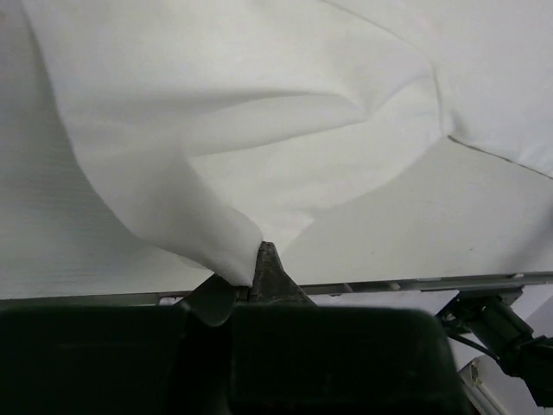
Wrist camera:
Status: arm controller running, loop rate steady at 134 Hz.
Query: Can you see whether the table near (432, 233) or point (522, 275) is farther from the camera? Tell me briefly.
Result: Point (522, 275) is further away.
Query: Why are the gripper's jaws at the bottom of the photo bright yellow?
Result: They aren't yellow; the gripper's jaws are black.
Query: Quick one: point (263, 319) or point (445, 113), which is farther out from the camera? Tell me briefly.
Result: It would be point (445, 113).
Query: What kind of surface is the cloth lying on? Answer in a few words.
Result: A flat, pale tabletop
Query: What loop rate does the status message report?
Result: The status message reports a loop rate of 134 Hz.
Query: Find the distance between the spot near (259, 112) and the camera. Tell me briefly.
Result: The depth is 16.8 cm.
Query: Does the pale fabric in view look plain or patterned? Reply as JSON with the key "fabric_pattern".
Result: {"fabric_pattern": "plain"}
Query: Say the depth of point (327, 281). Tell me briefly.
Result: Its depth is about 29.3 cm.
